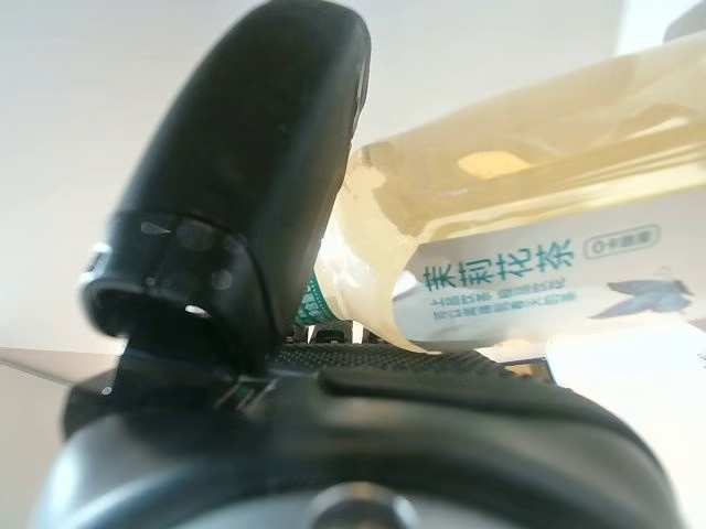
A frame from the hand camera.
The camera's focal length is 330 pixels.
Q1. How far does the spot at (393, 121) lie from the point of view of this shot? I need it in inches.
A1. about 8.6 inches

